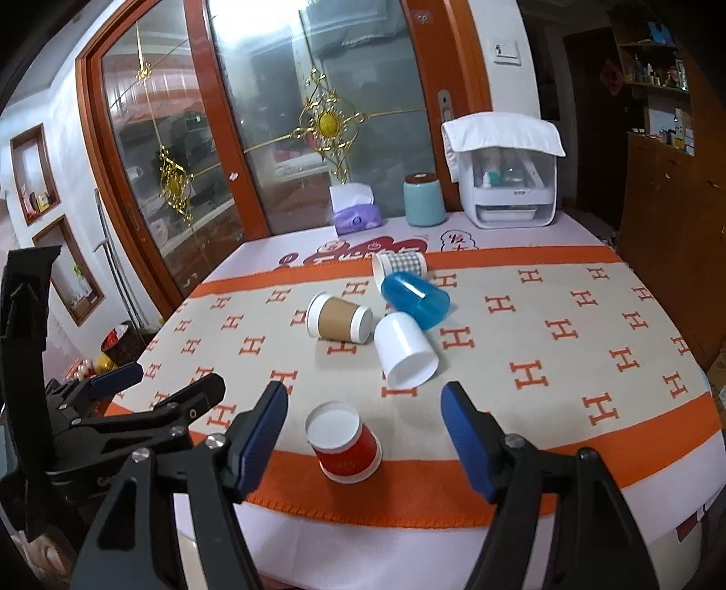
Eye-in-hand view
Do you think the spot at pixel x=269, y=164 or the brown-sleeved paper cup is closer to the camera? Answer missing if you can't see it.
brown-sleeved paper cup

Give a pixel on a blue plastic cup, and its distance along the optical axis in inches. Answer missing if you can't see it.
x=414, y=297, 15.3 inches

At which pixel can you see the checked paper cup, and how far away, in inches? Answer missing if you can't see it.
x=399, y=267, 18.6 inches

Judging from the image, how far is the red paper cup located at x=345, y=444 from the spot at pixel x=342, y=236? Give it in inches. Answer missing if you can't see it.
25.4

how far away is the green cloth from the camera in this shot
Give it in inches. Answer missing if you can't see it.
missing

